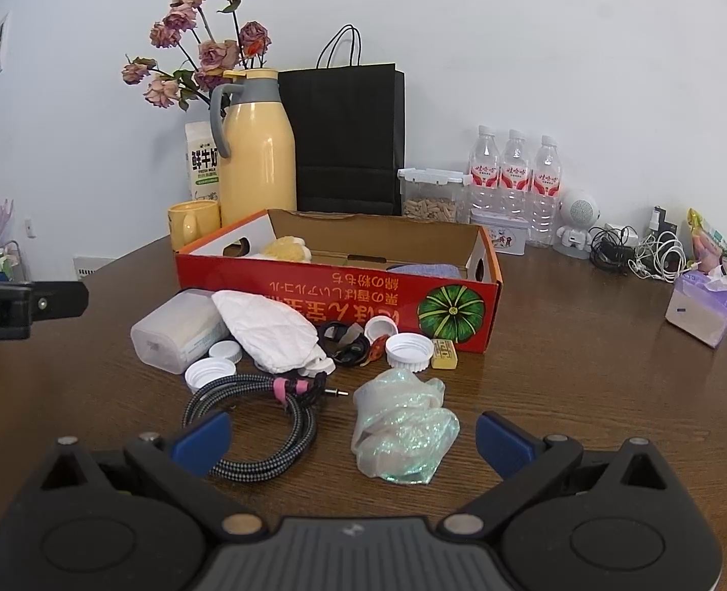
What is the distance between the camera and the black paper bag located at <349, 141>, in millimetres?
About 661 mm from the camera.
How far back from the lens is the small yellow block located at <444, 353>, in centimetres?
31.5 cm.
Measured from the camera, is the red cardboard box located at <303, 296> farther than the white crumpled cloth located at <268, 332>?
Yes
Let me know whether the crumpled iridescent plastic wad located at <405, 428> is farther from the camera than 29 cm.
No
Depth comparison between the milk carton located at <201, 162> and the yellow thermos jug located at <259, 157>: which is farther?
Looks like the milk carton.
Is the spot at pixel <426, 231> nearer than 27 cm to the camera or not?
No
